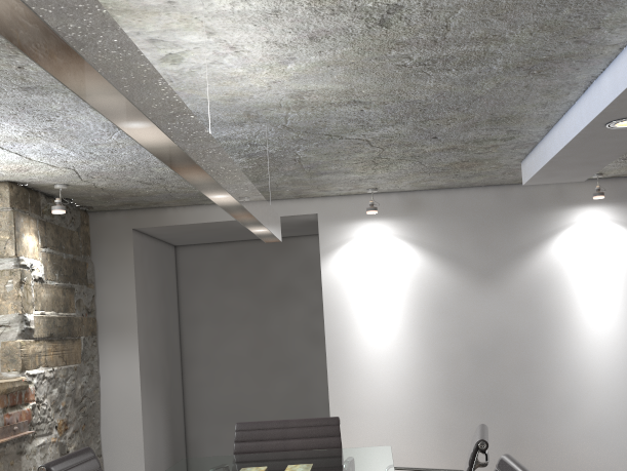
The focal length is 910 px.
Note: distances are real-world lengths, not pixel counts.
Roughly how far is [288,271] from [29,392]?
304cm

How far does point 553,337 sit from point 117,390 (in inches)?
119

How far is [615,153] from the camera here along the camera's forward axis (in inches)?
177

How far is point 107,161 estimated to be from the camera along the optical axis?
4.70 m

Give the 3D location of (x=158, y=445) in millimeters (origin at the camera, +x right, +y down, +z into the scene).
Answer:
(-1135, 1543, 6660)

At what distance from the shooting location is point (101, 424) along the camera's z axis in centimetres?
628

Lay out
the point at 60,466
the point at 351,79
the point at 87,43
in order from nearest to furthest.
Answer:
the point at 87,43 < the point at 60,466 < the point at 351,79

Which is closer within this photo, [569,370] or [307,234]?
[569,370]

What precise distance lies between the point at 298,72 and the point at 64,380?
310cm

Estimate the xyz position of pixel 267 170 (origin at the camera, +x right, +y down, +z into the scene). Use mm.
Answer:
(-261, -365, 5215)

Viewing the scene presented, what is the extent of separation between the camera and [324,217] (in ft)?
20.7

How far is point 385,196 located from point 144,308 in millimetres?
1898

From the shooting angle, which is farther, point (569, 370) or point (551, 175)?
point (569, 370)

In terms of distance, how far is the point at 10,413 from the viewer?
4.74 m

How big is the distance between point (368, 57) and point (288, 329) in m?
4.69

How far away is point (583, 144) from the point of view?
4.20 m

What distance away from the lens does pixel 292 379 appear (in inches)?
298

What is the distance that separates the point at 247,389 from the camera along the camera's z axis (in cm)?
759

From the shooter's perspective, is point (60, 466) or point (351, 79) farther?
point (351, 79)

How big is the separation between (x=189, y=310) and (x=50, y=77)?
4.65 meters

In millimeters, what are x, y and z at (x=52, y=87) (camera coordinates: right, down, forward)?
(-926, -524, 3322)

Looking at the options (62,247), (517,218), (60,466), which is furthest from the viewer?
(517,218)

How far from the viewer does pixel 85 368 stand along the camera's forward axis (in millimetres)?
6043
